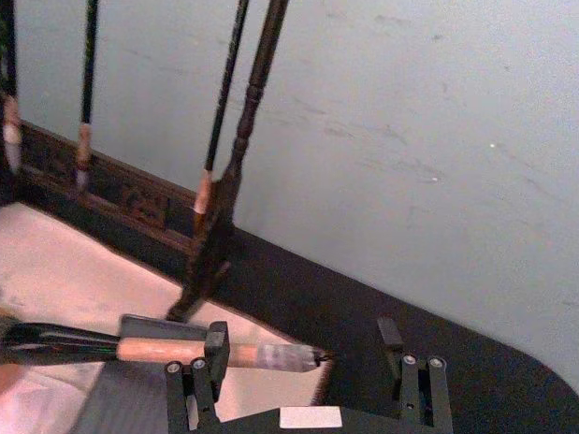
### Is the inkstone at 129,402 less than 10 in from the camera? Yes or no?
yes

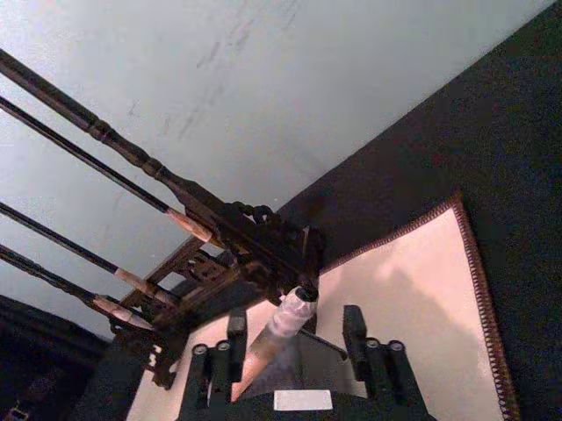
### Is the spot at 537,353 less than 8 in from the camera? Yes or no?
yes

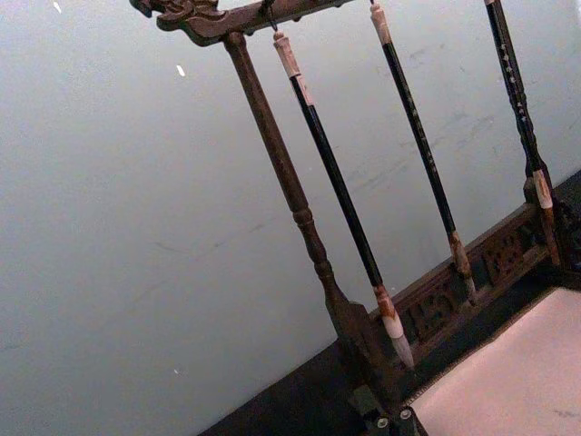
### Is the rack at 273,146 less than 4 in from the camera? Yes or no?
no

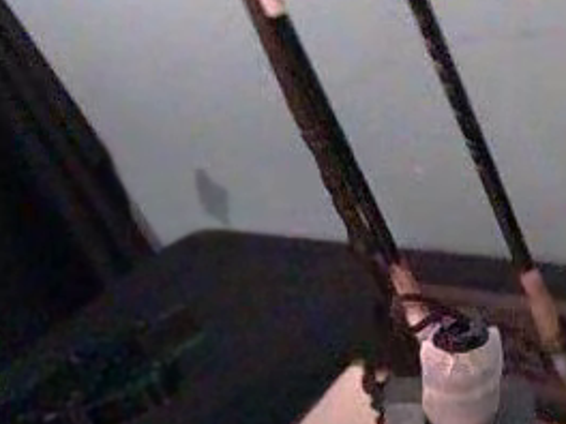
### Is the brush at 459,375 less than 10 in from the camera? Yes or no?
yes

